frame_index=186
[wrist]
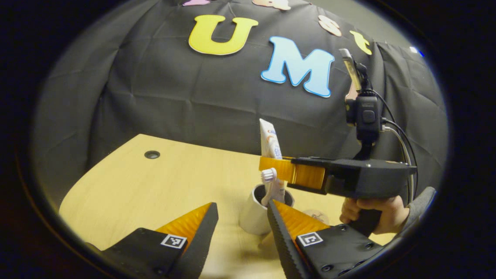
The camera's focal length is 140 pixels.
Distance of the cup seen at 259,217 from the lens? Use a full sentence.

The estimated depth of the cup seen at 259,217 from the camera is 0.216 meters.

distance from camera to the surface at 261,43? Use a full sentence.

The estimated depth of the surface at 261,43 from the camera is 0.566 meters.

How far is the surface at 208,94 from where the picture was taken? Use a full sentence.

In camera coordinates, the surface at 208,94 has a depth of 0.622 meters.

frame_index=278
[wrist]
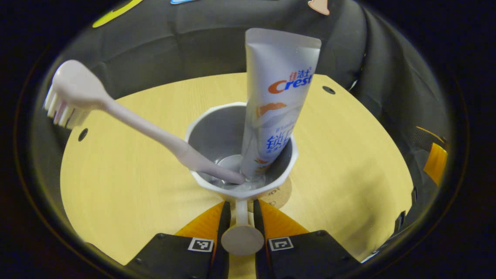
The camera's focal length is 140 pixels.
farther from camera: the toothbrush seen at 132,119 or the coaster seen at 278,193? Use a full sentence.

As for the toothbrush seen at 132,119 and the coaster seen at 278,193, the farther away is the coaster.

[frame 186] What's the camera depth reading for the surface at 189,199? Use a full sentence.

The surface at 189,199 appears at a camera distance of 0.293 meters.

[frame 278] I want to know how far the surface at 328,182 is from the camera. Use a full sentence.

The camera's distance to the surface at 328,182 comes out to 0.212 meters.

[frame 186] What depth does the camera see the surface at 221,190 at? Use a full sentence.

In camera coordinates, the surface at 221,190 has a depth of 0.357 meters.

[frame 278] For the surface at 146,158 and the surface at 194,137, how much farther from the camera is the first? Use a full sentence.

The front-to-back separation from the surface at 194,137 back to the surface at 146,158 is 0.100 meters.

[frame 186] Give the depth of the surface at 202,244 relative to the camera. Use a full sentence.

Seen from the camera, the surface at 202,244 lies at a depth of 0.068 meters.

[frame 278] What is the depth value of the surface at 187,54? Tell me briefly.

The depth at the surface at 187,54 is 0.375 meters.

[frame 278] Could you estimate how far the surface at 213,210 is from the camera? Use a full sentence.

The surface at 213,210 has a depth from the camera of 0.109 meters.

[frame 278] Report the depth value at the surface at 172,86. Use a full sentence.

Relative to the camera, the surface at 172,86 sits at a depth of 0.347 meters.

